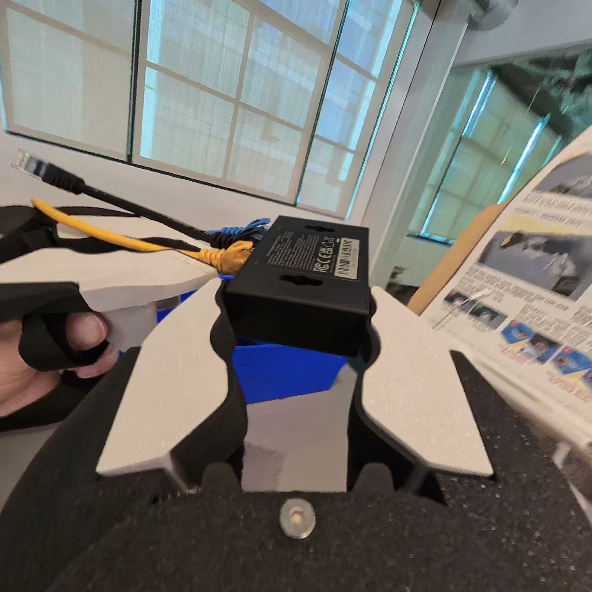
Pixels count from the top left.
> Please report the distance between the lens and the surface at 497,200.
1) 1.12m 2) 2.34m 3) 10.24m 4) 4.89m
4) 4.89m
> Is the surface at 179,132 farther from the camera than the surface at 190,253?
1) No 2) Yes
2) Yes
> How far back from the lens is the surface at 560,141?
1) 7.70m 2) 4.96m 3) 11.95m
2) 4.96m
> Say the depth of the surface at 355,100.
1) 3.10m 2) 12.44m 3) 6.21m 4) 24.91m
1) 3.10m
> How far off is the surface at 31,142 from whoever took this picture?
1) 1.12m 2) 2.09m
2) 2.09m
